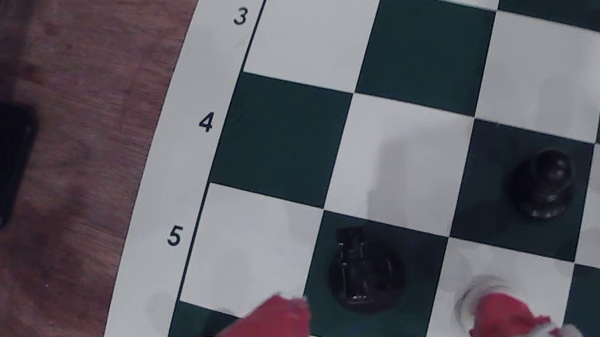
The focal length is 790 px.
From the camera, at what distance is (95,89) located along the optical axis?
0.260 m

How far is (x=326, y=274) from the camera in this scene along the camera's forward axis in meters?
0.228

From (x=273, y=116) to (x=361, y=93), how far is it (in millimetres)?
28

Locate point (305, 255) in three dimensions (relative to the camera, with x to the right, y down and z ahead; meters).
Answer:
(0.001, 0.026, 0.230)

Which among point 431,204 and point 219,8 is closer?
point 431,204

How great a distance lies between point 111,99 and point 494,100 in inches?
4.94

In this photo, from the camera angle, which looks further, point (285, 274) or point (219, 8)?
point (219, 8)

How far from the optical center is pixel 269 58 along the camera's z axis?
0.250 m

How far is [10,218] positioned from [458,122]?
0.153 meters

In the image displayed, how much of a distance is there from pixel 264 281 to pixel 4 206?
0.096 metres

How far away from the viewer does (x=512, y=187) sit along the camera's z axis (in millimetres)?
221

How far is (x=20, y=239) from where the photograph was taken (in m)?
0.250

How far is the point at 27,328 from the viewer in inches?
9.50

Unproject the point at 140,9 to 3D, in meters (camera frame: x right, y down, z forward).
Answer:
(-0.057, -0.055, 0.265)

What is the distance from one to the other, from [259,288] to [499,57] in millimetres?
102

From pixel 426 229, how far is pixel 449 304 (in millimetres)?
23

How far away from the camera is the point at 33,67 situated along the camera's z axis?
0.877 feet

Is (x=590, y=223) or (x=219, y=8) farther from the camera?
(x=219, y=8)

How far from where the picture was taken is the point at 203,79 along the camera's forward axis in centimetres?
25.2

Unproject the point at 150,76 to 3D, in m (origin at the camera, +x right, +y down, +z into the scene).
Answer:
(-0.050, -0.030, 0.257)

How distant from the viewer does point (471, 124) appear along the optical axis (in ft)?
0.762
